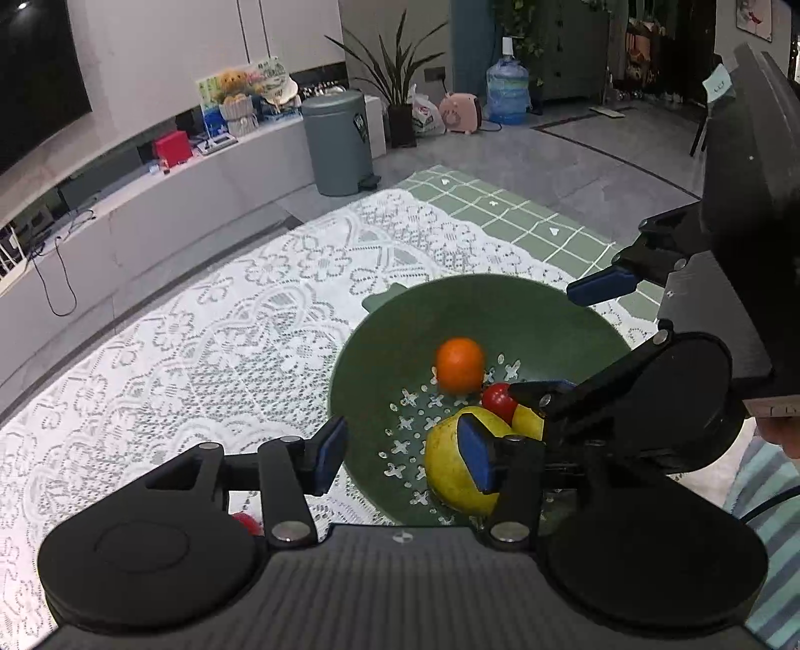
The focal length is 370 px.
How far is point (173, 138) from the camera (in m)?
1.116
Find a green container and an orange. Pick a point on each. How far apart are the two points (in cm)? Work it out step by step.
Green container: at (387, 396), depth ≈ 28.0 cm
Orange: at (459, 357), depth ≈ 26.7 cm
Gap in the image plane ≈ 6.0 cm
Depth gap = 28.0 - 26.7 = 1.3 cm
Straight-line distance = √(gap in the image plane² + depth gap²) = √(6.0² + 1.3²) = 6.1 cm
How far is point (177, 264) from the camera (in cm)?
123.4
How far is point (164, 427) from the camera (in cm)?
29.3
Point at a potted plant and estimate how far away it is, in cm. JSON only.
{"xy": [393, 82], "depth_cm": 153.6}
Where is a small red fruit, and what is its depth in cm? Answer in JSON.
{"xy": [495, 398], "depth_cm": 26.1}
